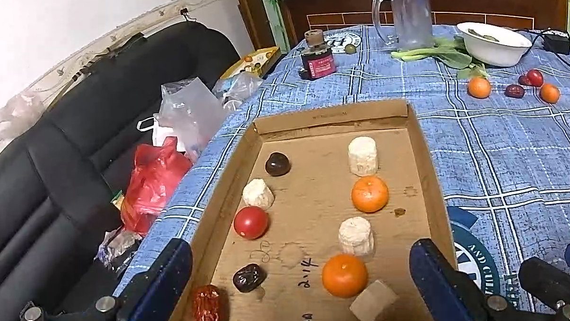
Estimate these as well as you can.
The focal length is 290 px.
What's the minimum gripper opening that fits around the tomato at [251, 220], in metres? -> 0.030
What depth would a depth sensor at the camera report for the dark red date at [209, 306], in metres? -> 0.196
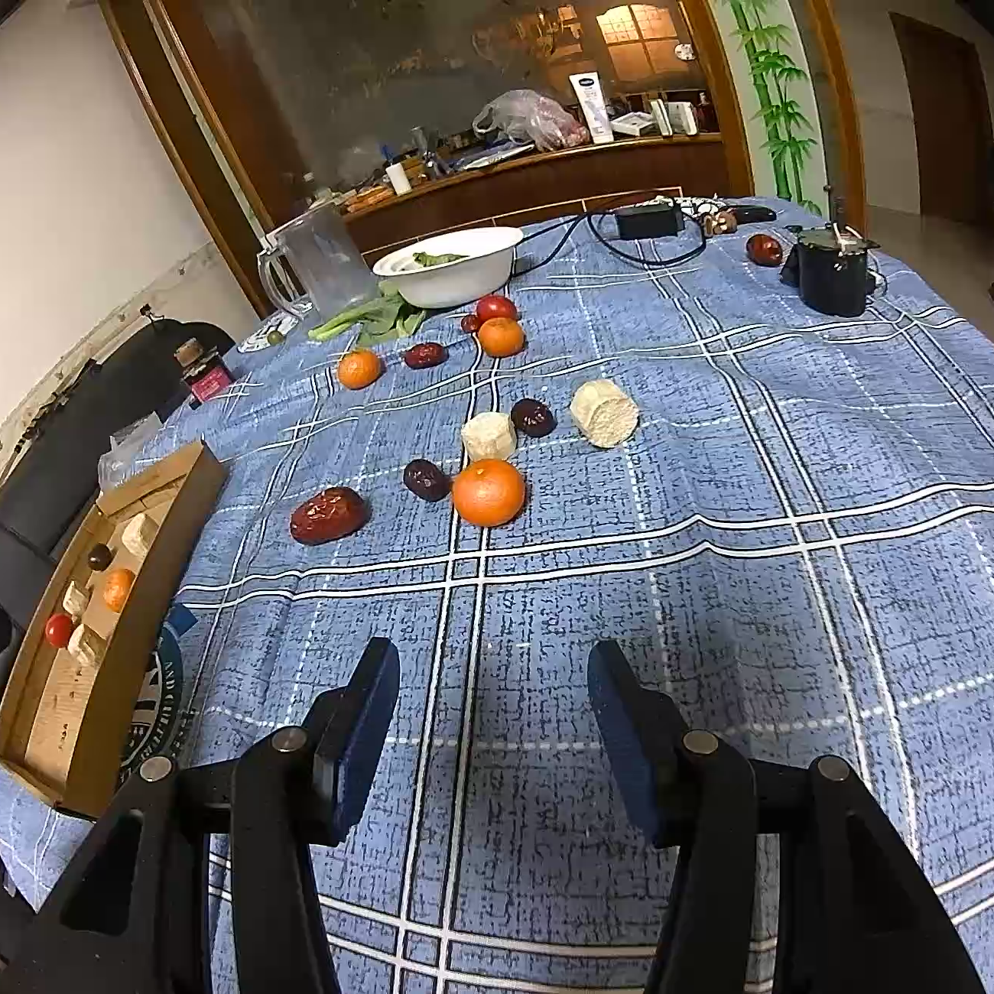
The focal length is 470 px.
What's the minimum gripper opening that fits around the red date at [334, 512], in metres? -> 0.027
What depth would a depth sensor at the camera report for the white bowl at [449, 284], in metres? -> 0.385
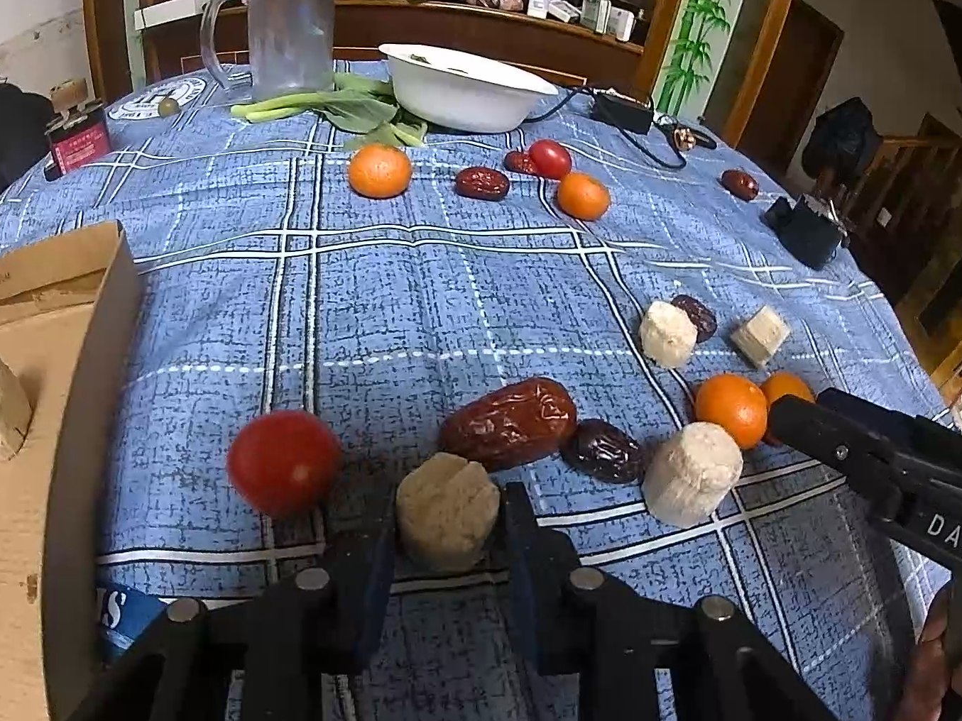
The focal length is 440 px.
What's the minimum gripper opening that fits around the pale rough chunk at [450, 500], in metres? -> 0.027
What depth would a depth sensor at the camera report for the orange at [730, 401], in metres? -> 0.143
